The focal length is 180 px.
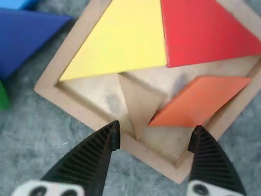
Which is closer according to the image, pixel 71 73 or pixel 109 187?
pixel 71 73

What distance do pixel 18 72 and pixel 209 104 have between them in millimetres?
133

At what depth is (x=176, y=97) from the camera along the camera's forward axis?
127 mm

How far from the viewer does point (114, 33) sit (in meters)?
0.115

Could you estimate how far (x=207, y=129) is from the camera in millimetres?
135

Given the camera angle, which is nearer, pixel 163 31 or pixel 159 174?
pixel 163 31

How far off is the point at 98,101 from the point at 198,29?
8.1 centimetres

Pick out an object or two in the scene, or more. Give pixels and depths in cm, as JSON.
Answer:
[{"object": "red triangle", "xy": [200, 28], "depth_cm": 11.7}, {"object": "orange parallelogram", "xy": [196, 102], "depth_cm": 12.7}, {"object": "yellow triangle", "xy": [122, 45], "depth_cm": 11.7}, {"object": "square wooden tray", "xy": [81, 107], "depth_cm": 12.5}, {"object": "pale wood-coloured triangle", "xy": [138, 102], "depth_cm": 12.9}]

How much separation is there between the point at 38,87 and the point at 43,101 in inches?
0.45

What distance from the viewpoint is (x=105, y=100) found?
0.129m

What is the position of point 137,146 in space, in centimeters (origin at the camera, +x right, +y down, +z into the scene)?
(0.2, 3.6, 13.8)

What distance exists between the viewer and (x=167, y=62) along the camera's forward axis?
0.119 m

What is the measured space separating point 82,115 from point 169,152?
71mm

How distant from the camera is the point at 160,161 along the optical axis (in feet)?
0.458

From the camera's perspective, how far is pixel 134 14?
0.372 ft

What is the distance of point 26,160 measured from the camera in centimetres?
13.7

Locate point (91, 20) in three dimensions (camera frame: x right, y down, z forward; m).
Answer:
(-0.026, -0.048, 0.114)
